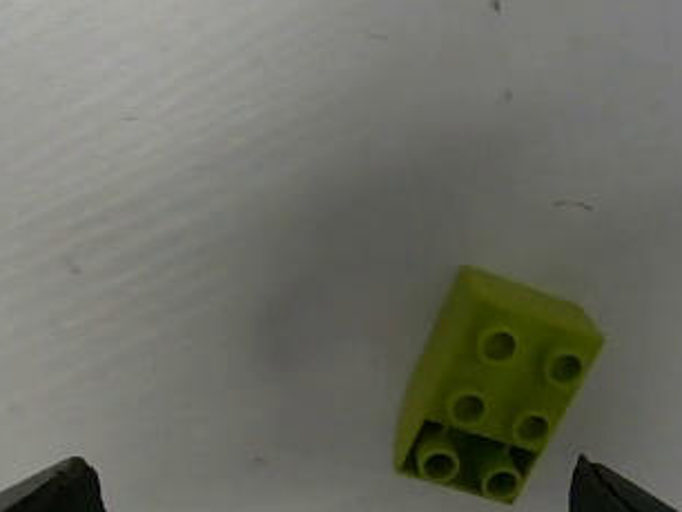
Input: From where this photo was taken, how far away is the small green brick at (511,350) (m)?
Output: Roughly 0.188 meters
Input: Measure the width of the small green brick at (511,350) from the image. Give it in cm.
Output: Roughly 3.5 centimeters
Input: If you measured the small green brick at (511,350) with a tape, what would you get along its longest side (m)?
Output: Roughly 0.050 meters
